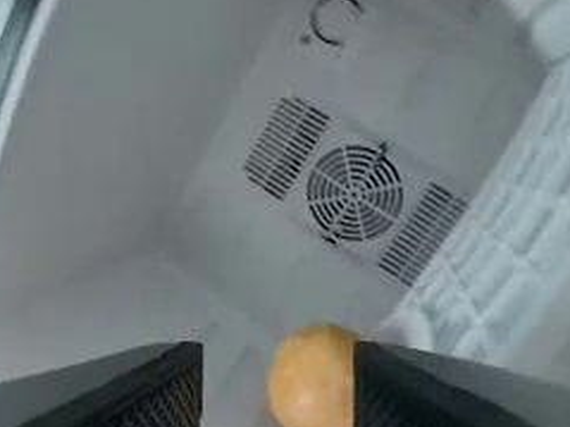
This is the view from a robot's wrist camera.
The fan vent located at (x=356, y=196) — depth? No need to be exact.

0.30 meters

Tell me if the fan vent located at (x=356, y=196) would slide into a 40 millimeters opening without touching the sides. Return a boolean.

false

